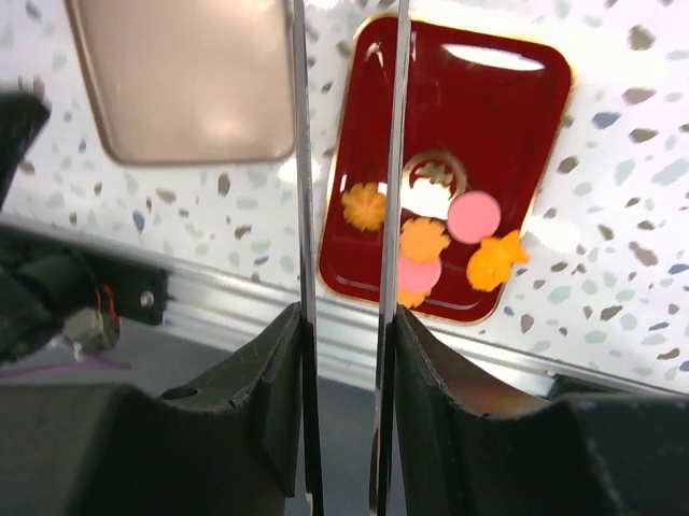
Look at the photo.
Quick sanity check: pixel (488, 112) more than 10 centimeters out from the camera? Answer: yes
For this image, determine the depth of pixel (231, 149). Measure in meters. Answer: about 0.378 meters
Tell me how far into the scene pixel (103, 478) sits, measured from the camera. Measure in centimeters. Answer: about 3.1 centimeters
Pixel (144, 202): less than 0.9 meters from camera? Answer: yes
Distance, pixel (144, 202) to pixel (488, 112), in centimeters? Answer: about 32.7 centimeters
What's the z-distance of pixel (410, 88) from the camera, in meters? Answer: about 0.338 meters
